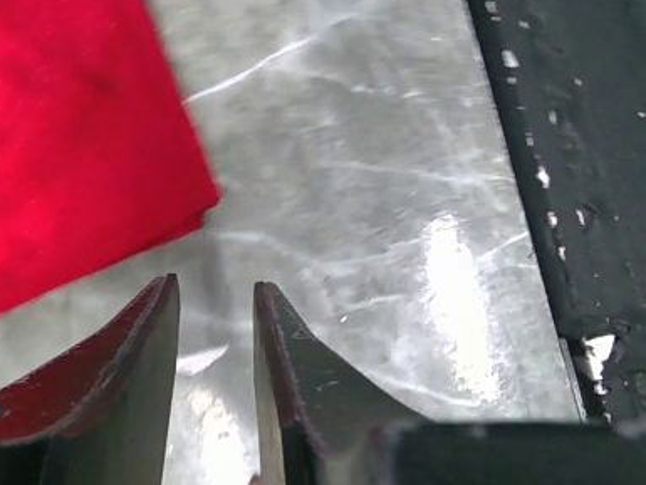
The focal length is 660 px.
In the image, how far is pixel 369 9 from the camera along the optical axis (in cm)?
21.0

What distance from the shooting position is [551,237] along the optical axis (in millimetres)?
218

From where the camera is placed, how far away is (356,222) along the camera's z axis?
0.214 meters

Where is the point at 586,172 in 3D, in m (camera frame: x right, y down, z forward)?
(0.082, -0.022, 0.217)

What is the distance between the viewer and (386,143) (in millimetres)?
213

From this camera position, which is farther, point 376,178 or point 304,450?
point 376,178

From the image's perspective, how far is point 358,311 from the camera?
216 mm

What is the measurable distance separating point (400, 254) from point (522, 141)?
52mm

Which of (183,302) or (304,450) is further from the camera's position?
(183,302)

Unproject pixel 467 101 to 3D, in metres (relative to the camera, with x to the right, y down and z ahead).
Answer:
(0.045, -0.045, 0.214)

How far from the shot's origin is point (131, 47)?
0.671 ft

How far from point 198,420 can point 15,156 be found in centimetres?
10.5

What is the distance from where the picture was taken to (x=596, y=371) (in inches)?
8.75

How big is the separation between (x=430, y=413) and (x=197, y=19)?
14.8 centimetres

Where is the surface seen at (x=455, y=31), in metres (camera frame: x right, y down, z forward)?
(0.042, -0.067, 0.212)

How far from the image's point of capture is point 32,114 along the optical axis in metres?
0.202

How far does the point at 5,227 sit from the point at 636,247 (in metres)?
0.201

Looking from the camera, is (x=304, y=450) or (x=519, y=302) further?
(x=519, y=302)

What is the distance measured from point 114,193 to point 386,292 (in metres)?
0.093

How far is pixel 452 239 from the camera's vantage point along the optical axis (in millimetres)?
217

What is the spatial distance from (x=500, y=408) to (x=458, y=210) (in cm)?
6.6
